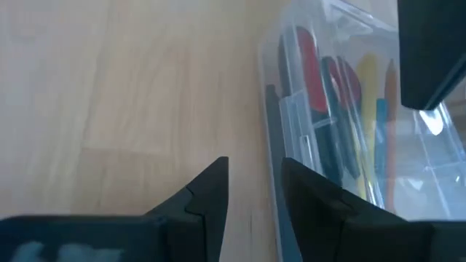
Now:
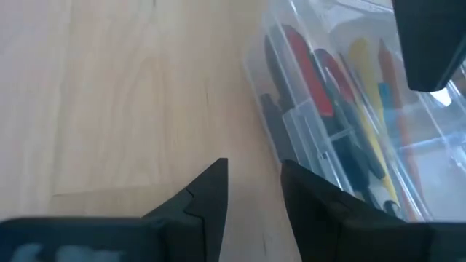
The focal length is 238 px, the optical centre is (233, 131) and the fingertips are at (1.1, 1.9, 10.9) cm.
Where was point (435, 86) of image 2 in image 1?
[425, 104]
